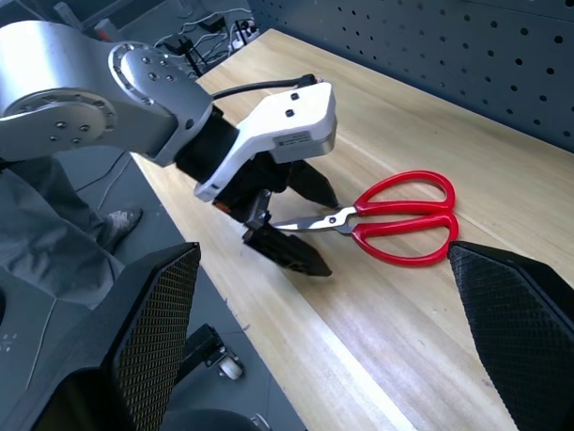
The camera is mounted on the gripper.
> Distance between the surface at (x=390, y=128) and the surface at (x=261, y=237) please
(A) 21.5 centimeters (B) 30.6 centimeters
A
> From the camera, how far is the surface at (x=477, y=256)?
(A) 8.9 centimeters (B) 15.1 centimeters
A
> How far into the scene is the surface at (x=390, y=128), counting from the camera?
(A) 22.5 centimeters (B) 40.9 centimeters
B
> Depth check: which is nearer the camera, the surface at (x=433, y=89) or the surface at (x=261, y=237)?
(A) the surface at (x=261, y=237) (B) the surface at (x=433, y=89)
A
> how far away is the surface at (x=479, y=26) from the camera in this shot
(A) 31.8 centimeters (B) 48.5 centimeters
A
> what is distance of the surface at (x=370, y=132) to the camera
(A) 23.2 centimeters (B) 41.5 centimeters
B
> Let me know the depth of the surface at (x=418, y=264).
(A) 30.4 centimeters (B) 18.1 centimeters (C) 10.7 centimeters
A
